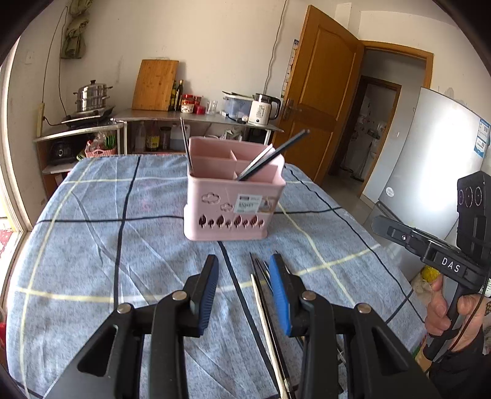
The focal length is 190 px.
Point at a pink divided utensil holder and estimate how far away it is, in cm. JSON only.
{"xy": [224, 208], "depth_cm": 27.7}
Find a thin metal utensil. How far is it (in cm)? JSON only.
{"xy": [268, 158], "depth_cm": 22.5}
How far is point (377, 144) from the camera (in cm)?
303.6
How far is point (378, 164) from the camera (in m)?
2.252
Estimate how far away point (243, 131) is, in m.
1.593
